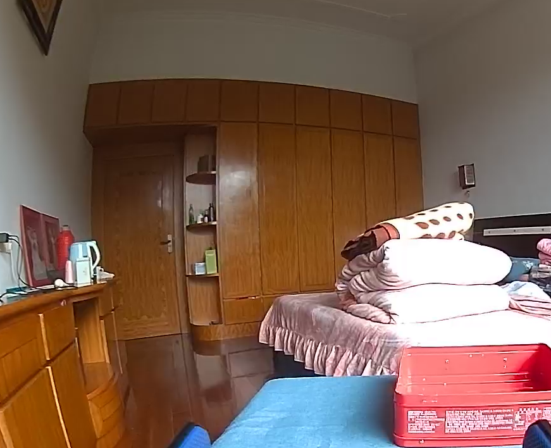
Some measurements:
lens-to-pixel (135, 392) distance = 2.2 metres.
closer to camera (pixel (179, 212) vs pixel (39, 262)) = Pixel (39, 262).
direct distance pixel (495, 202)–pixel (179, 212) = 3.1 metres.
